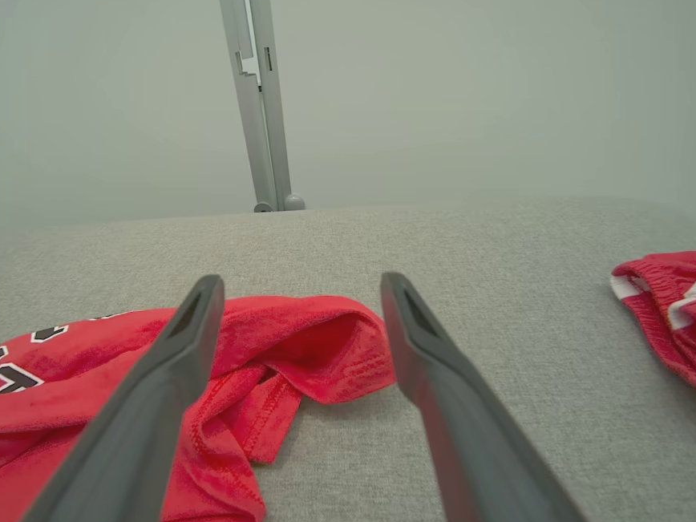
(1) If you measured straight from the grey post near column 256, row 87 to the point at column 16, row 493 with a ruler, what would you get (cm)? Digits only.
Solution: 61.9
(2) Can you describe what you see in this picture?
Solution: Between and around my two gripper fingers I see a rumpled red garment on a grey fabric-like surface, with another piece of red and white fabric at the right edge and a pale wall with a metal post behind.
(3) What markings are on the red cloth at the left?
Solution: Black markings with white outlines
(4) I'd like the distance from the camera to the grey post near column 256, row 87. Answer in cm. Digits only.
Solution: 63.9
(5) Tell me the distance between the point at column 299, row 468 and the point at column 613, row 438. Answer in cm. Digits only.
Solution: 16.3
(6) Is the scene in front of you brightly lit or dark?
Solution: It is brightly lit, with soft, even light.
